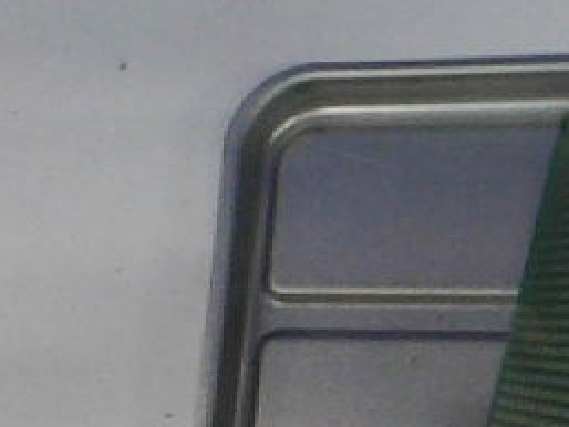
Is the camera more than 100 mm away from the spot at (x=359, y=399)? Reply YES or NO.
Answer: YES
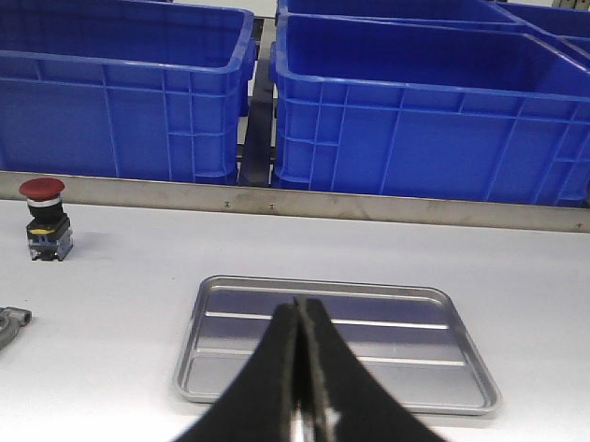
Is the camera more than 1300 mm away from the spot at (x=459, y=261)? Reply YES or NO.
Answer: NO
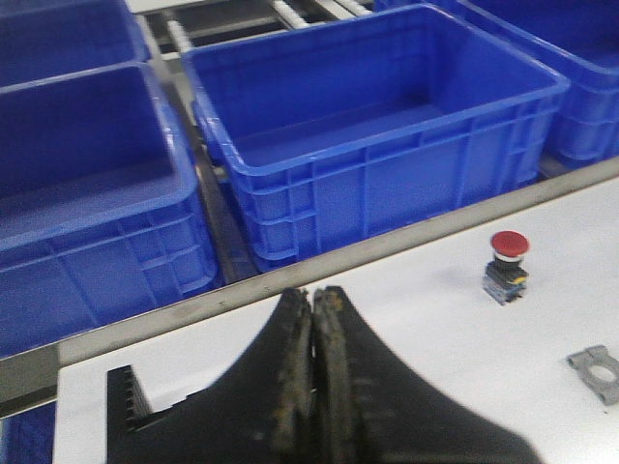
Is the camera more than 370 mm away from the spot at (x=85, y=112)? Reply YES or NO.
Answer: YES
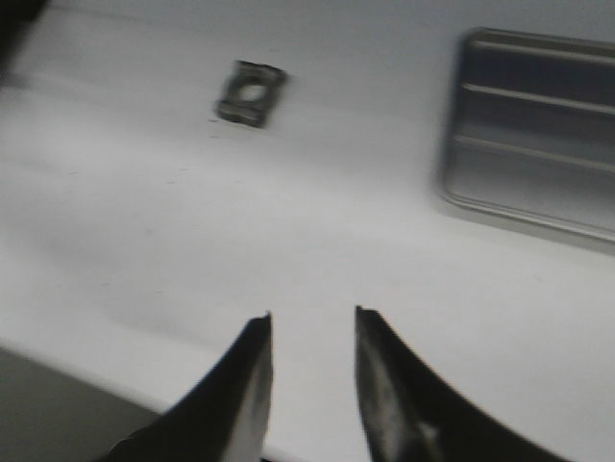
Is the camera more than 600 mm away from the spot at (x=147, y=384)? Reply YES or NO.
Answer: NO
